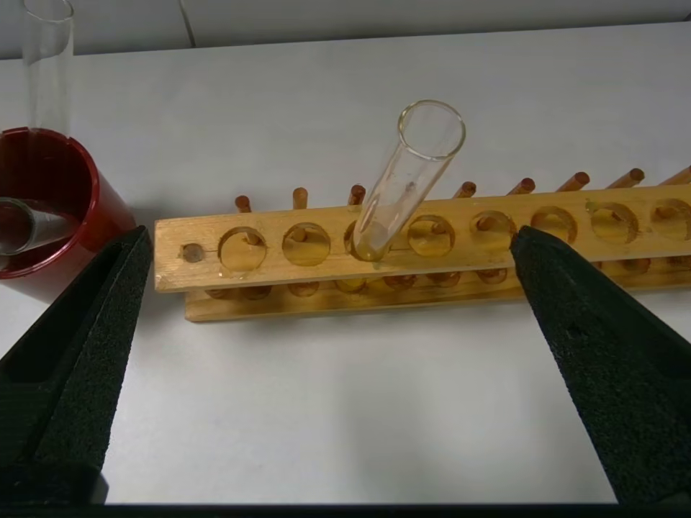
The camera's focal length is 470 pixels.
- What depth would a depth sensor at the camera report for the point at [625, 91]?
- 36.8 centimetres
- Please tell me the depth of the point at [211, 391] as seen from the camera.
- 27.5 centimetres
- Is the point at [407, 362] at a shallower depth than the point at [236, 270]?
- no
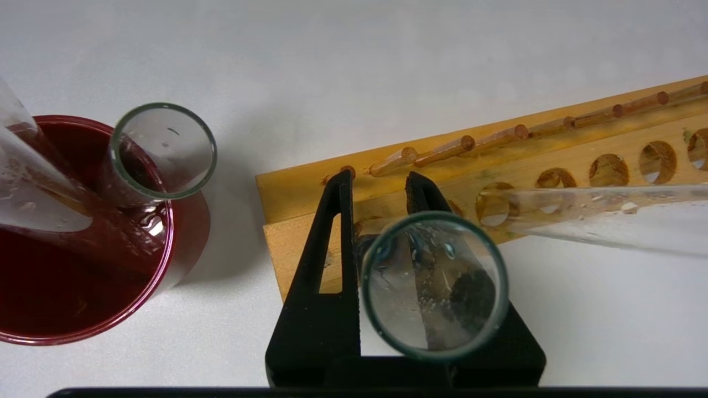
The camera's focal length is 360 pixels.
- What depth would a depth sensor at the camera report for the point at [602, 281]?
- 26.3 centimetres
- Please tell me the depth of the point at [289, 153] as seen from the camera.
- 22.7 centimetres
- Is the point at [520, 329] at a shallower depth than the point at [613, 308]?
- yes
